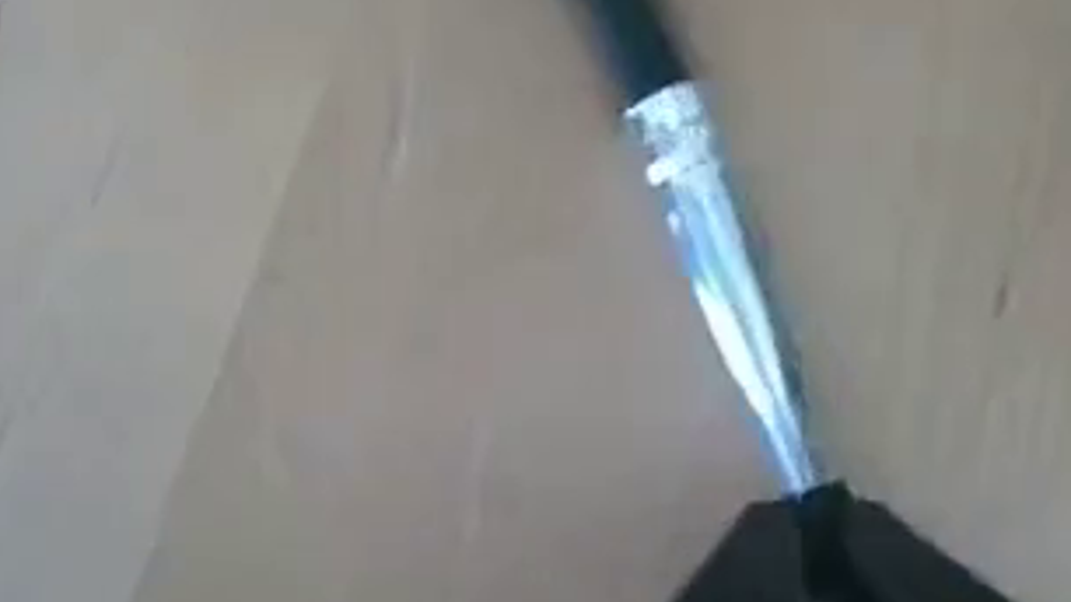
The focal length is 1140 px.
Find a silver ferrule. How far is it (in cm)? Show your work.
Pixel: (670, 124)
Edges: (659, 94), (801, 493)
Size in pixels = sqrt((801 - 659)^2 + (493 - 94)^2) = 424 px
True size: about 4.0 cm
Depth = focal length * true size / size in pixels = 1140 * 4.0 / 424 = 10.8 cm
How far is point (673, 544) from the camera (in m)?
0.104
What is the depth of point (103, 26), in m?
0.105
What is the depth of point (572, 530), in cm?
10.3
